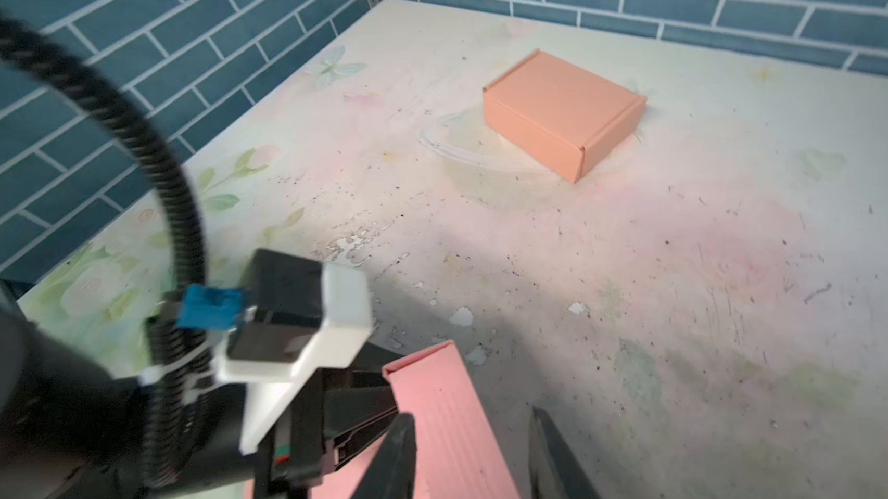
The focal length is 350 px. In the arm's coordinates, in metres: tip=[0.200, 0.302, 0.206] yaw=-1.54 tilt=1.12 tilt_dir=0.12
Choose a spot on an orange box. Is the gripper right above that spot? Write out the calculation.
Orange box: pixel (553, 107)
Going straight down, the gripper lands at: (499, 464)
Gap right in the picture ≈ 0.075 m
Gap up in the picture ≈ 0.318 m
Picture right, in the arm's axes = (cos(yaw), sin(yaw)) = (cos(-1.54), sin(-1.54)) = (0.031, -1.000)
Picture up, in the arm's axes = (-sin(yaw), cos(yaw)) = (1.000, 0.031)
Move = gap right · picture right + gap up · picture up = 0.075 · (0.031, -1.000) + 0.318 · (1.000, 0.031) = (0.320, -0.065) m
Target = tip + move = (0.200, 0.302) + (0.320, -0.065) = (0.520, 0.237) m
Distance to move = √(0.320² + (-0.065)²) = 0.327 m
Lined up (within 0.02 m)? 0.327 ≥ 0.02, so no
